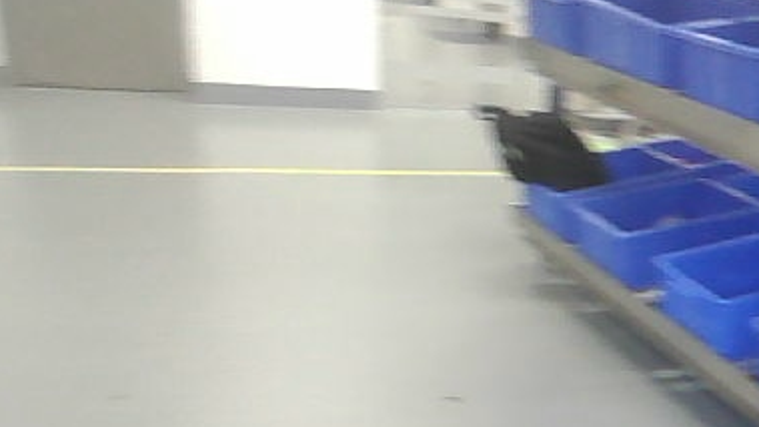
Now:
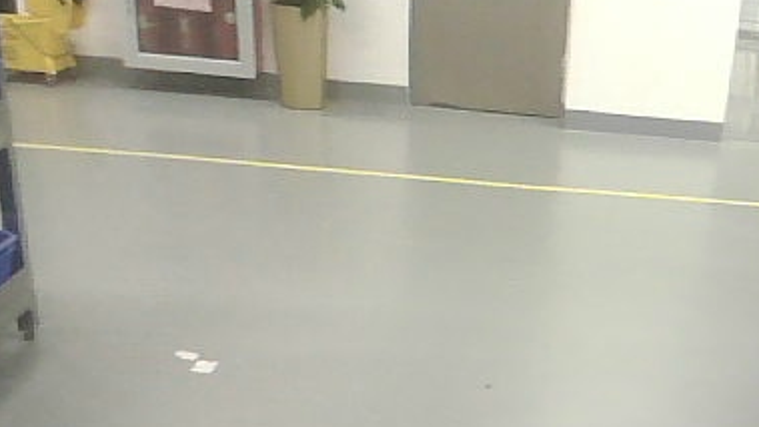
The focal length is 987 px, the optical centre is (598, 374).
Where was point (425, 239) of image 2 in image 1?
[37, 240]
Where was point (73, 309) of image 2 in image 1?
out of view
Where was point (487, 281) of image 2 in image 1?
[118, 281]
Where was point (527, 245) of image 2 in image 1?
[164, 236]
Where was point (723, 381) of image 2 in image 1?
[394, 359]
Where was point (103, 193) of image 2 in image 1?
out of view
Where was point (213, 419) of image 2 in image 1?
out of view
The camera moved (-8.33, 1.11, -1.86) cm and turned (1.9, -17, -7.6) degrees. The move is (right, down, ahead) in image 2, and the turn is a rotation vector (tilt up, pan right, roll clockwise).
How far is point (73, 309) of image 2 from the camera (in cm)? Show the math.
In image 1: out of view, so can't triangulate
Estimated depth ≈ 258.8 cm
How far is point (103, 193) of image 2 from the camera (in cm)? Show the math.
In image 1: out of view, so can't triangulate
Estimated depth ≈ 351.8 cm
